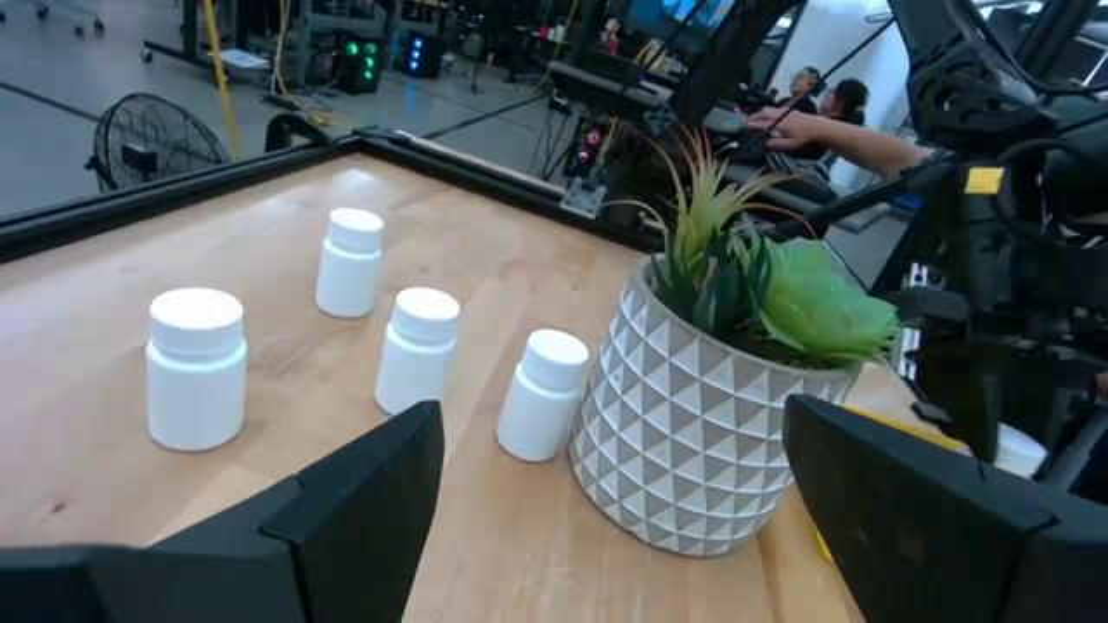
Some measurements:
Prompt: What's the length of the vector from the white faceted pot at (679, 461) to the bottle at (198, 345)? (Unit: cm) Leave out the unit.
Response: 22.7

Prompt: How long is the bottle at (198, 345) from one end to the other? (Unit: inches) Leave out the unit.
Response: 3.1

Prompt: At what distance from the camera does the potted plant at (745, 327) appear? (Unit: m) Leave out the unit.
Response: 0.260

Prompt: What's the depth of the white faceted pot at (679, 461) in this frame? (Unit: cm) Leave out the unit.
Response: 27.7

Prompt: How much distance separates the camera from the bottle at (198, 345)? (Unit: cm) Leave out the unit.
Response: 24.1

